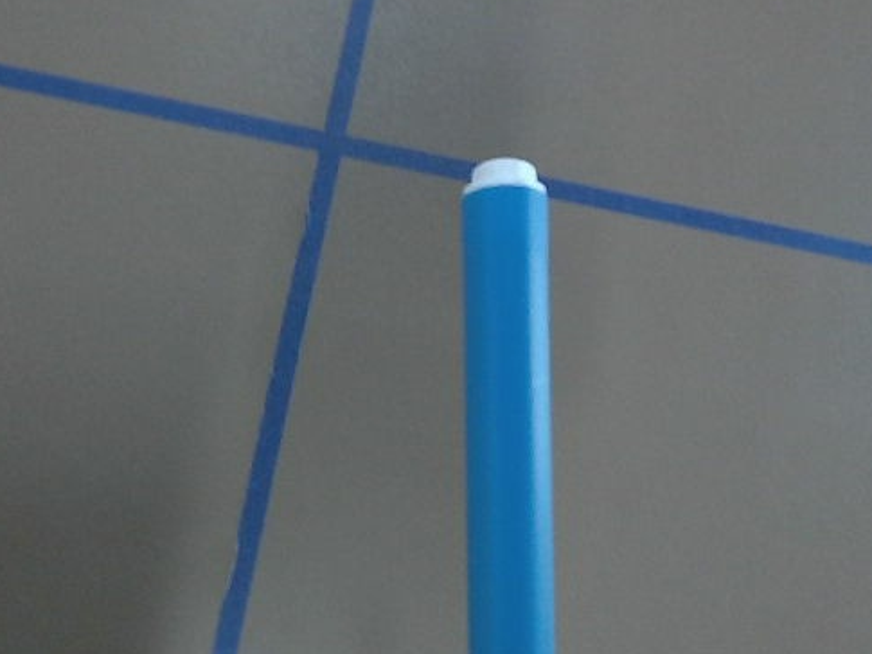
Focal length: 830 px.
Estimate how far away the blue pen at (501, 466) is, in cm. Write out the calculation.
Physical span: about 1.4 cm
Edges: (468, 467), (550, 466)
Span in the image = sqrt((550 - 468)^2 + (467 - 466)^2) = 82 px
Distance from the camera = focal length * physical span / span in the image = 830 * 1.4 / 82 = 14.2 cm
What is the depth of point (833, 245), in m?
0.413
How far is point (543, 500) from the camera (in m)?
0.142
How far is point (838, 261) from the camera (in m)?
0.412
